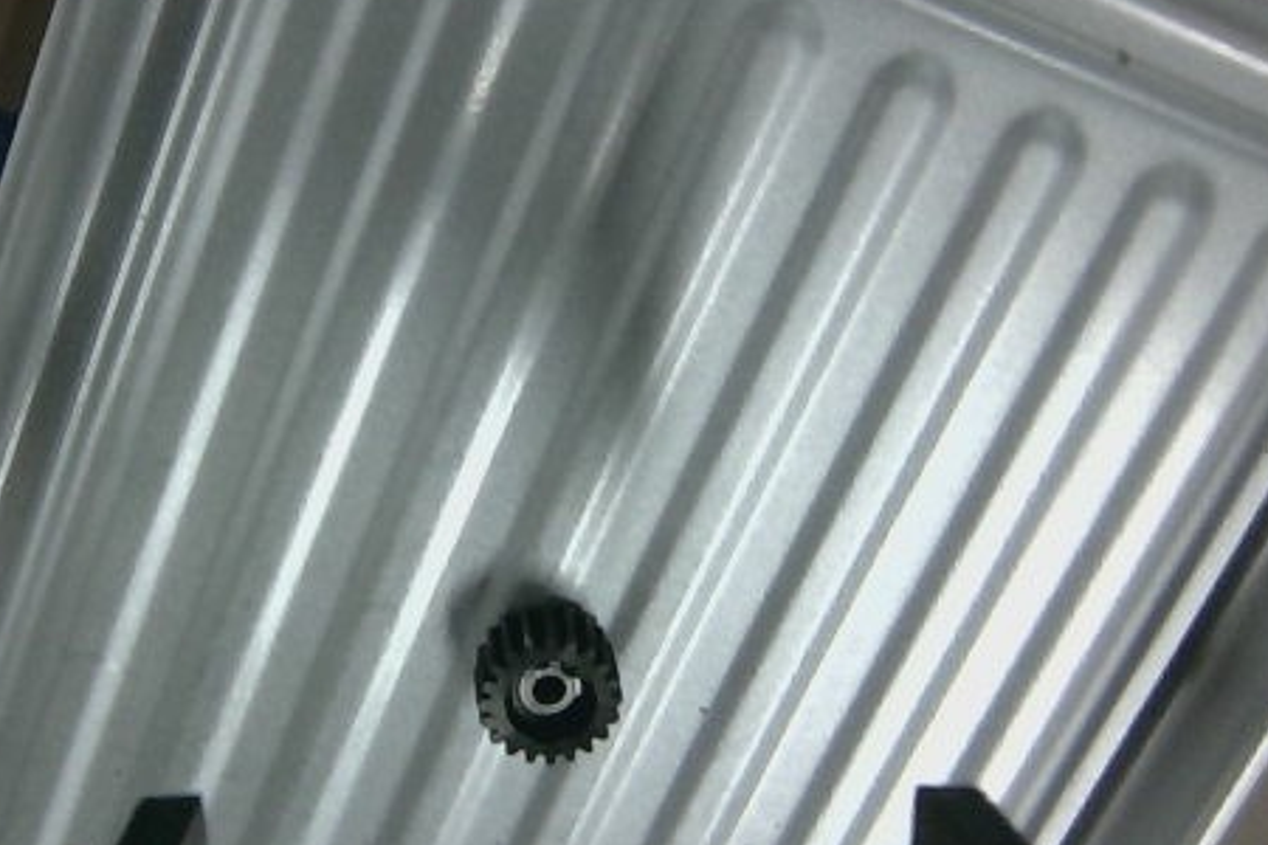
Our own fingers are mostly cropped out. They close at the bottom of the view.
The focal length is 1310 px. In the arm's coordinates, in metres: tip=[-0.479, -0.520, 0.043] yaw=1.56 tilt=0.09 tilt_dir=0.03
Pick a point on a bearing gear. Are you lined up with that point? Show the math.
Bearing gear: at (548, 674)
Where the gripper would land: (535, 703)
Gap right in the image ≈ 0.002 m
Gap up in the image ≈ 0.004 m
Image right, in the arm's axes = (cos(yaw), sin(yaw)) = (cos(1.56), sin(1.56)) = (0.011, 1.000)
Image up, in the arm's axes = (-sin(yaw), cos(yaw)) = (-1.000, 0.011)
Move = gap right × image right + gap up × image up = 0.002 × (0.011, 1.000) + 0.004 × (-1.000, 0.011) = (-0.004, 0.002) m
Target = tip + move = (-0.479, -0.520) + (-0.004, 0.002) = (-0.483, -0.518) m
Length of the move = √((-0.004)² + 0.002²) = 0.004 m
Lined up (within 0.02 m)? 0.004 < 0.02, so yes
